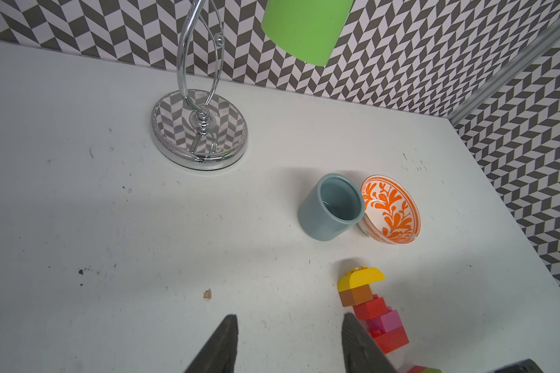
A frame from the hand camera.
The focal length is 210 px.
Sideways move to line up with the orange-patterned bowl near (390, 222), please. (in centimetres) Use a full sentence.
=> The arm's lateral step to align the jaws with the orange-patterned bowl is 19.9 cm to the right.
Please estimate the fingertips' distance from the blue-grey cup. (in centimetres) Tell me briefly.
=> Distance from the fingertips to the blue-grey cup: 20.0 cm.
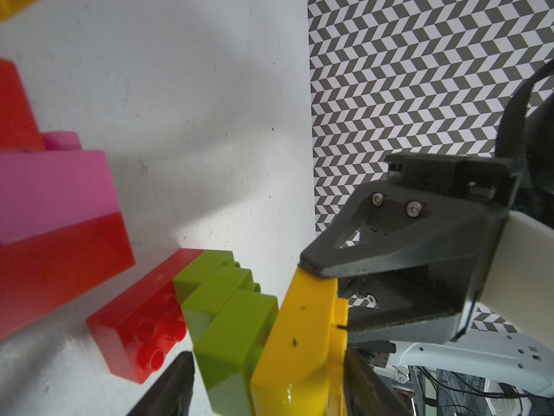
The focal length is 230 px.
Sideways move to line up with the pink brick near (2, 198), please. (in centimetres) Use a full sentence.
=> The arm's lateral step to align the jaws with the pink brick near (2, 198) is 5.8 cm to the left.
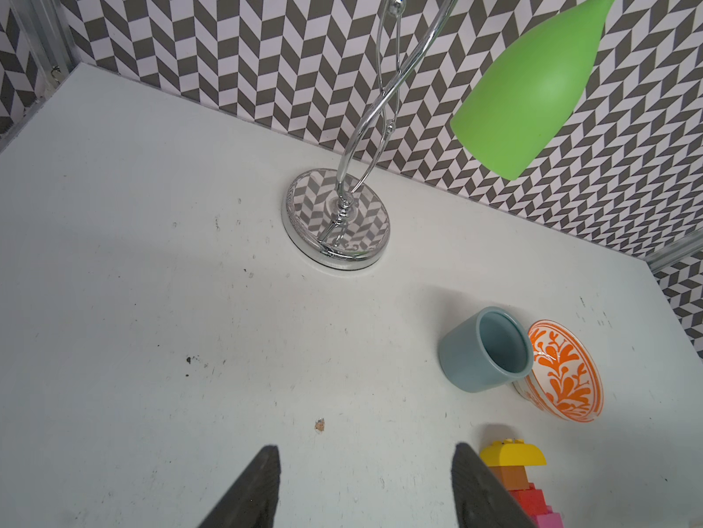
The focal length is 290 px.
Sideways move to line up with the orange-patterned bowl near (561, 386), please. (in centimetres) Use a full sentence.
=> The arm's lateral step to align the jaws with the orange-patterned bowl is 27.3 cm to the right.
